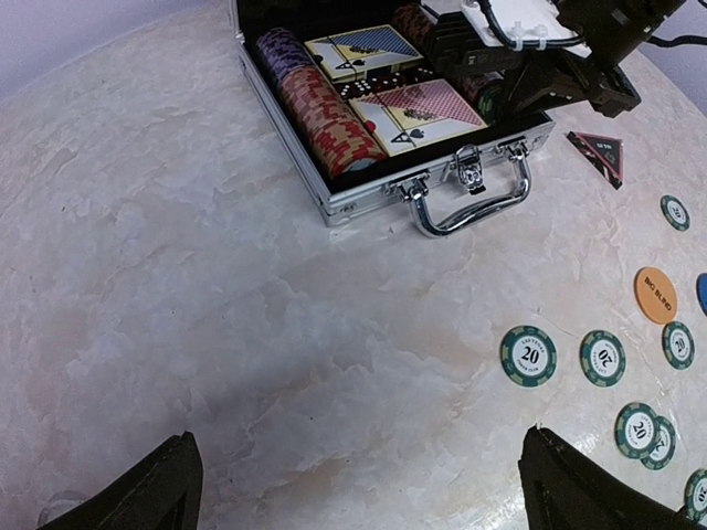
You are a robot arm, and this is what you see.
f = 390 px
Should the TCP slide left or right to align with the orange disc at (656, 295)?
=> Right
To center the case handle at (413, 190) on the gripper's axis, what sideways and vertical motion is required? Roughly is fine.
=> Right: 4 centimeters, up: 2 centimeters
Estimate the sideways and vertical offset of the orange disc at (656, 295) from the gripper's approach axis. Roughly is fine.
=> Right: 24 centimeters, down: 4 centimeters
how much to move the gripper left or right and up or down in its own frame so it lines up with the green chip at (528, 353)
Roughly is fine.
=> Right: 11 centimeters, down: 6 centimeters
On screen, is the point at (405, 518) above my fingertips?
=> No
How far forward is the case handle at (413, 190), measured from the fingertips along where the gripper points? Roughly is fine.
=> 18 centimeters
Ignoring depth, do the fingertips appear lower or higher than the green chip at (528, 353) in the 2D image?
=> Lower
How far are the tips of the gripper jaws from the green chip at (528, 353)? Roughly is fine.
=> 17 centimeters
